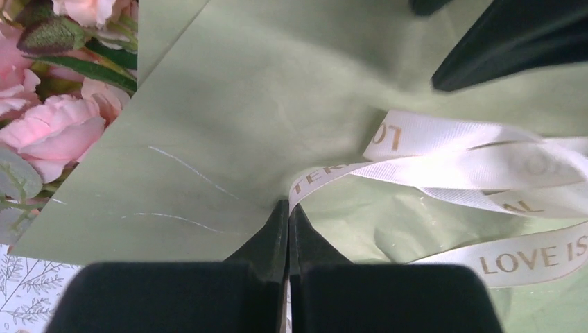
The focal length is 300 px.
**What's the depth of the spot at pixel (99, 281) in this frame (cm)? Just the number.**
3.2

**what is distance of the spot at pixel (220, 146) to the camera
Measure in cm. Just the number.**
14.0

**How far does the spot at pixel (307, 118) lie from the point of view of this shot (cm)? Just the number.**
13.7

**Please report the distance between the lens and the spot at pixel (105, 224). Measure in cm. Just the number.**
15.4

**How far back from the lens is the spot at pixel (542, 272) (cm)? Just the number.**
15.3

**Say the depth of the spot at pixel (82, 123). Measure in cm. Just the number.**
14.2

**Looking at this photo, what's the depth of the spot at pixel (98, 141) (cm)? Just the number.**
13.5

